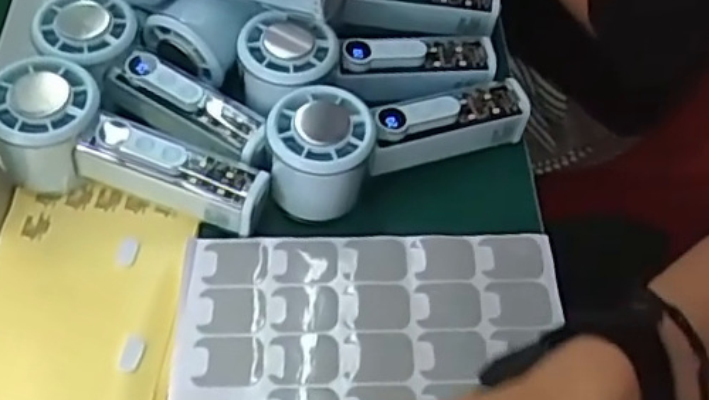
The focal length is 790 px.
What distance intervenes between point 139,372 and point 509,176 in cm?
26.9

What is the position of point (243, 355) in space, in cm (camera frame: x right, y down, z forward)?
(-5.5, 7.6, 39.9)

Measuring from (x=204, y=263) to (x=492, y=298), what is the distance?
0.503 ft

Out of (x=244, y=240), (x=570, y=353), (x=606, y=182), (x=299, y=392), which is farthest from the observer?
(x=606, y=182)

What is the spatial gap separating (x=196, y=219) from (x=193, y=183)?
0.088 ft

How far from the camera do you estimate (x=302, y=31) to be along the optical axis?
18.17 inches

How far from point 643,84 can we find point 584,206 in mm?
147

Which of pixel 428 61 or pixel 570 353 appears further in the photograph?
pixel 428 61

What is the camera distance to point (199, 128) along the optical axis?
17.51 inches

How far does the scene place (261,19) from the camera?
0.457 metres

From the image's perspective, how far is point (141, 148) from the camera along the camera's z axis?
1.388 ft

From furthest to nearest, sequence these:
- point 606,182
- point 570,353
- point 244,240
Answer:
1. point 606,182
2. point 244,240
3. point 570,353

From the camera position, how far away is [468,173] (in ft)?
1.716

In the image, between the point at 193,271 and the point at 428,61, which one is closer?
the point at 193,271

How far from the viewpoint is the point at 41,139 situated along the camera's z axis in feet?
1.344

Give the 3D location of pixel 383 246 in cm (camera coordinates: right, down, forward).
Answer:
(1.6, 2.5, 43.2)

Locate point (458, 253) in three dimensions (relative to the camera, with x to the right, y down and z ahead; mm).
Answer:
(57, 29, 431)

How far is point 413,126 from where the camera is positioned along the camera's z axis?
0.438 meters

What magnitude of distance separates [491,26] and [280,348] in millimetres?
258

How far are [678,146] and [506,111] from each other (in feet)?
1.390

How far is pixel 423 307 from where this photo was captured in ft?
1.357

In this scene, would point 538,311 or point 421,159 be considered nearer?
point 538,311

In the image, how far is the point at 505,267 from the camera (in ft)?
1.394
